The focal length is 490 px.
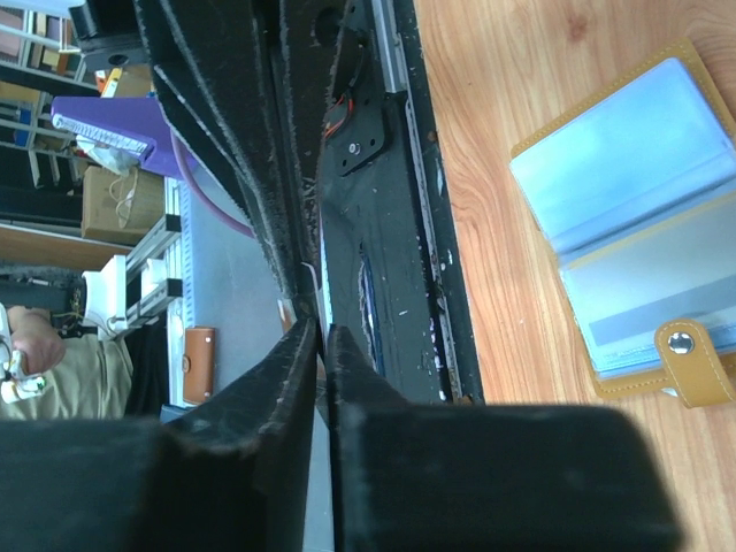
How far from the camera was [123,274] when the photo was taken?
97.7 centimetres

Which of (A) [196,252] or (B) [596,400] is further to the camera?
(A) [196,252]

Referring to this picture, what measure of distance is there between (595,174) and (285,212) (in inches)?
7.77

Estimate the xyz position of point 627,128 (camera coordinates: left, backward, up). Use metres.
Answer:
(-0.130, -0.254, 0.075)

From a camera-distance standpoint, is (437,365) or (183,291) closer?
(437,365)

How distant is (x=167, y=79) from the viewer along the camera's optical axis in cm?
14.0

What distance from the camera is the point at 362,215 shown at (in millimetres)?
438

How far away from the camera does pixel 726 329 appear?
22.4 cm

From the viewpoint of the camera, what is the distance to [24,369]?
2.731ft

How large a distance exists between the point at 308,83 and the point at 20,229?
4.773 m

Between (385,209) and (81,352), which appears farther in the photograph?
(81,352)

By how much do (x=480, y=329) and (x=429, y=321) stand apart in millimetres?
47

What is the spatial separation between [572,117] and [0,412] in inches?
41.69

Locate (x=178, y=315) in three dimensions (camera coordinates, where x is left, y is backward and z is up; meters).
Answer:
(0.306, -0.782, -0.064)

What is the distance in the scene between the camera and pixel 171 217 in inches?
31.90

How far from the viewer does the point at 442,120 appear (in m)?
0.376

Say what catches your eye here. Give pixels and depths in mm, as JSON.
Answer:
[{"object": "pale grey-banded panel", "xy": [687, 282], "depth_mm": 236}]

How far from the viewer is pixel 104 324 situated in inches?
38.32
